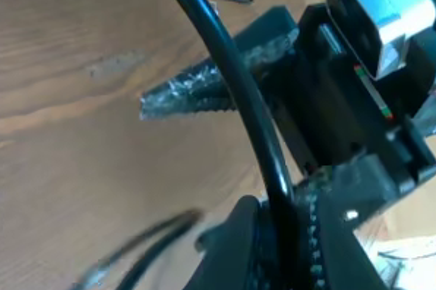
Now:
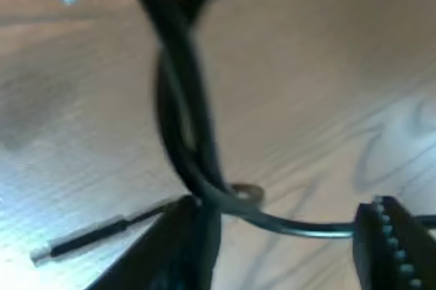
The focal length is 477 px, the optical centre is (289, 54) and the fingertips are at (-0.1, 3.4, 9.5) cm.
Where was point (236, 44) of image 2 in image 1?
[15, 197]
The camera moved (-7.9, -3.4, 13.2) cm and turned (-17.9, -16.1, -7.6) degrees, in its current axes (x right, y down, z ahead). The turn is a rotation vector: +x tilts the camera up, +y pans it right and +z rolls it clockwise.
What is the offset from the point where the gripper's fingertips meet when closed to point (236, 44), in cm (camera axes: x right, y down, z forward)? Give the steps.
In image 1: (15, 197)
Lens distortion: small
With the camera's turn undone = (15, 197) rotated by (17.9, 16.1, 7.6) degrees = (173, 13)
Disparity in x = 173 - 236 = -63 px
Pixels from centre = 173 - 289 = -116 px
Depth = (focal length * move right - pixels from centre * move ahead) / disparity = (477 * (-7.9) - (-116) * 13.2) / (-63) = (-3768.3 - (-1531.2)) / (-63) = -2237.1 / (-63) = 35.5 cm
Right of the camera = (x - centre x) * depth / focal length = (236 - 289) * 35.5 / 477 = -3.9 cm
Down from the camera = (y - centre y) * depth / focal length = (44 - 54) * 35.5 / 477 = -0.7 cm
From the fingertips = (right, down, depth) - fingertips = (-3.9, -0.7, 35.5) - (-0.1, 3.4, 9.5) = (-3.8, -4.1, 26.0) cm
Between the fingers? no
